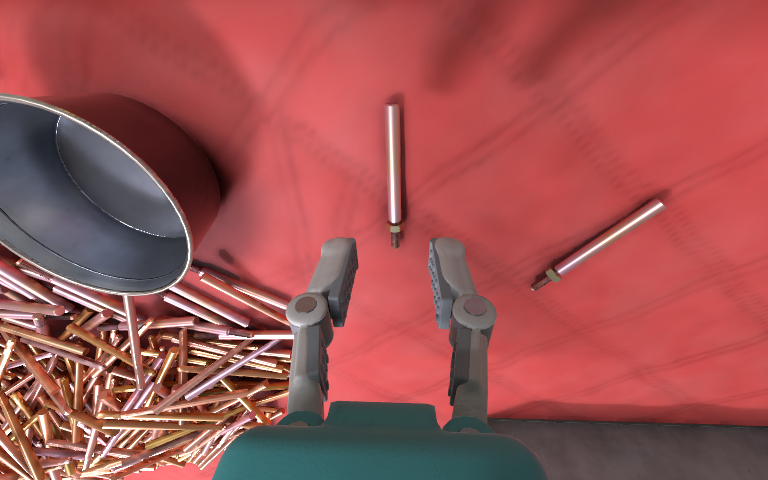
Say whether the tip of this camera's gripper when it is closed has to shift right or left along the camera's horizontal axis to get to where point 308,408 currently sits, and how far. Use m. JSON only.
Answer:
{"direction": "left", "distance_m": 0.022}

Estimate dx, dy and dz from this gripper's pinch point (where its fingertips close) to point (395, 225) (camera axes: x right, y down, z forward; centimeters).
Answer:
(0.4, -2.0, 7.5)

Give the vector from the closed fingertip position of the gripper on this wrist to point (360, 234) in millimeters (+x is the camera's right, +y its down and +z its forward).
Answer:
(-20, -15, 93)

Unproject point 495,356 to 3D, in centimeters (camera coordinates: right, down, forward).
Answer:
(10.5, 10.9, 28.6)

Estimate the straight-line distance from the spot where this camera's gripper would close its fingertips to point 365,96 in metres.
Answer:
0.10

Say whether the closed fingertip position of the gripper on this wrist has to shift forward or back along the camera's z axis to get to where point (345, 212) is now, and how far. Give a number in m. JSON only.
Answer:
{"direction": "forward", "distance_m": 0.082}

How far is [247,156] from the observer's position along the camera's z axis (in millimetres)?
182

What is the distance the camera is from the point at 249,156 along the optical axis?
182 millimetres

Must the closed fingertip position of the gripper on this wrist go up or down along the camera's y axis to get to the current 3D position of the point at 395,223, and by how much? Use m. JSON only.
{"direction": "up", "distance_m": 0.022}

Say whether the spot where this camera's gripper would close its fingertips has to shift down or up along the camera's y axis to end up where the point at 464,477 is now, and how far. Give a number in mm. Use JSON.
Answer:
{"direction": "down", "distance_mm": 26}

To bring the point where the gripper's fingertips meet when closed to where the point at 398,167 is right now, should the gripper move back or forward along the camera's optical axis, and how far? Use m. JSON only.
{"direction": "forward", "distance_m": 0.054}

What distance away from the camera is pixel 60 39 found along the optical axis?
5.96 inches

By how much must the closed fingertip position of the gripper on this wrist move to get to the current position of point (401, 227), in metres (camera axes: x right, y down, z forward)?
(0.008, -0.019, 0.077)

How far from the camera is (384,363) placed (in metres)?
0.30

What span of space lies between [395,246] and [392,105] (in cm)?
8.9

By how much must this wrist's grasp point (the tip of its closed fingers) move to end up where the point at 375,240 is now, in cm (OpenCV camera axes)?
(-0.9, -1.1, 9.4)

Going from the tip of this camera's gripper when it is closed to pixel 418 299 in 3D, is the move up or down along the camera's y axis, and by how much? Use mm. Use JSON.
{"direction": "down", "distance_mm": 37}

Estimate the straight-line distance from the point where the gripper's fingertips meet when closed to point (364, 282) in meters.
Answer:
0.12
